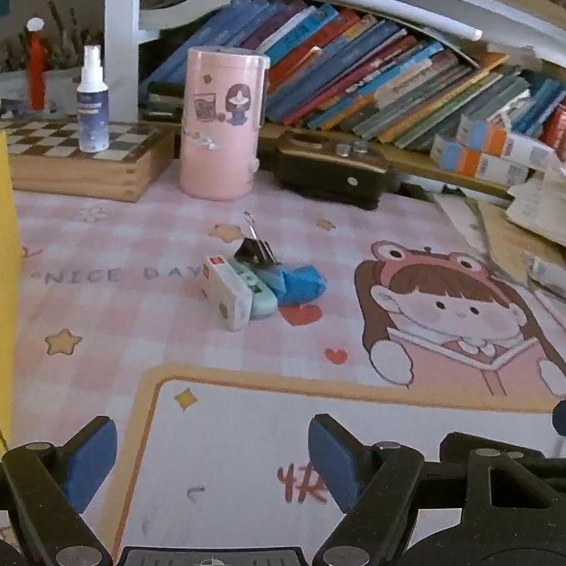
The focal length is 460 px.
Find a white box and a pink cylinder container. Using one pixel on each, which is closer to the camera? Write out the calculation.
White box: at (225, 290), depth ≈ 31.8 cm
Pink cylinder container: at (222, 122), depth ≈ 43.2 cm
Compare the depths: 31.8 < 43.2
Closer to the camera: white box
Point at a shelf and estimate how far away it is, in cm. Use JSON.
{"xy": [448, 172], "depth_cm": 55.2}
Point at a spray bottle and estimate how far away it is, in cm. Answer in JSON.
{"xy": [91, 100], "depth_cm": 42.2}
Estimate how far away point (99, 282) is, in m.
0.359
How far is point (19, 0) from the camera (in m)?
0.704
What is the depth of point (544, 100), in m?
0.508
